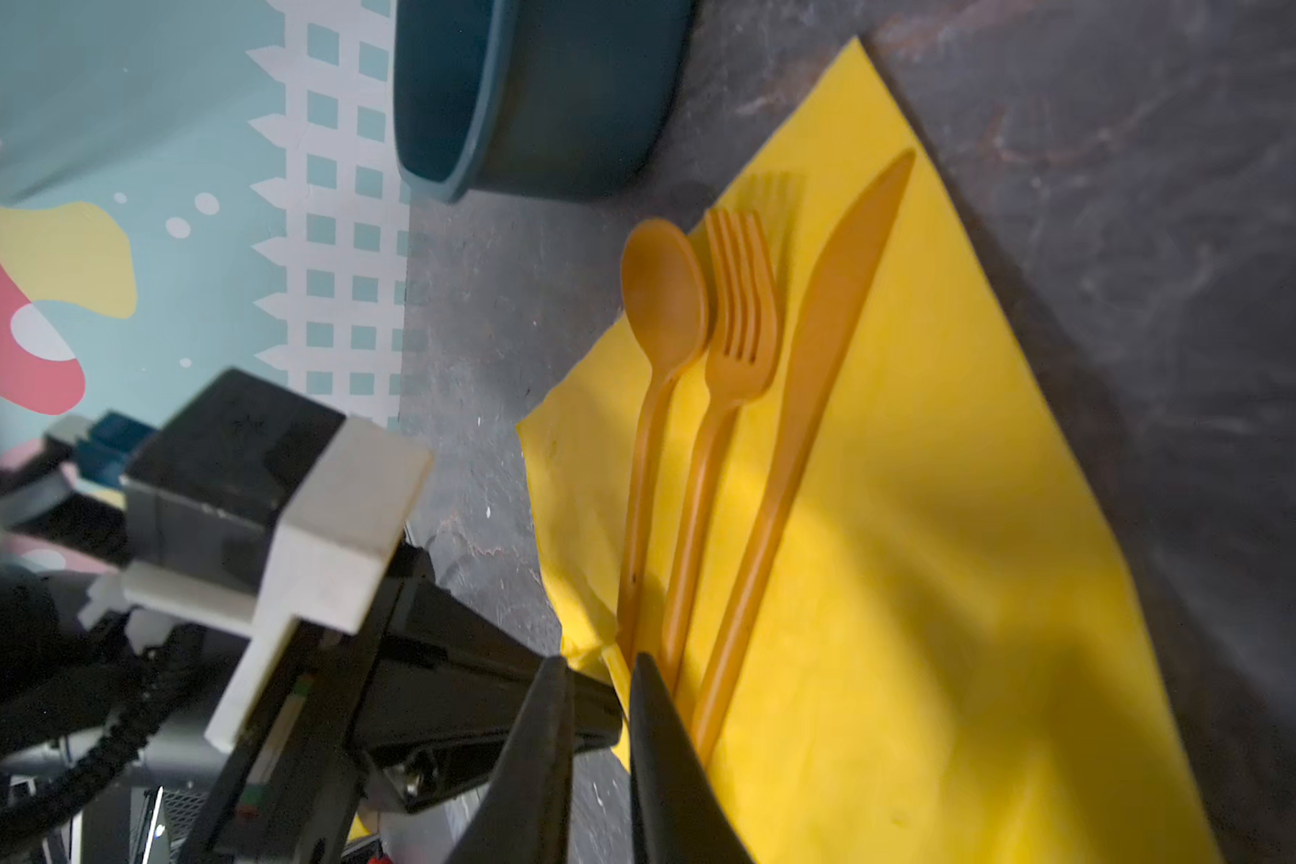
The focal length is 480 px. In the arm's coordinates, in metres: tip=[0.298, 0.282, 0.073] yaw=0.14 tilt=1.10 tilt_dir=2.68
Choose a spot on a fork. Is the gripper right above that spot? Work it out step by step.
Fork: pixel (744, 346)
Spot straight below the gripper: (786, 628)
Error right in the image ~ -0.008 m
Error up in the image ~ 0.070 m
Image right, in the arm's axes = (cos(yaw), sin(yaw)) = (cos(0.14), sin(0.14)) = (0.990, 0.140)
Image up, in the arm's axes = (-sin(yaw), cos(yaw)) = (-0.140, 0.990)
Move = error right * image right + error up * image up = -0.008 * (0.990, 0.140) + 0.070 * (-0.140, 0.990) = (-0.018, 0.068) m
New position = tip + move = (0.298, 0.282) + (-0.018, 0.068) = (0.280, 0.350) m
Distance to move = sqrt((-0.018)**2 + 0.068**2) = 0.070 m
Lined up (within 0.02 m)? 0.070 >= 0.02, so no
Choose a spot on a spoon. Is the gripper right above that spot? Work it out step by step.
Spoon: pixel (663, 277)
Spot straight below the gripper: (786, 628)
Error right in the image ~ -0.031 m
Error up in the image ~ 0.093 m
Image right, in the arm's axes = (cos(yaw), sin(yaw)) = (cos(0.14), sin(0.14)) = (0.990, 0.140)
Image up, in the arm's axes = (-sin(yaw), cos(yaw)) = (-0.140, 0.990)
Move = error right * image right + error up * image up = -0.031 * (0.990, 0.140) + 0.093 * (-0.140, 0.990) = (-0.044, 0.088) m
New position = tip + move = (0.298, 0.282) + (-0.044, 0.088) = (0.254, 0.370) m
Distance to move = sqrt((-0.044)**2 + 0.088**2) = 0.098 m
Lined up (within 0.02 m)? 0.098 >= 0.02, so no
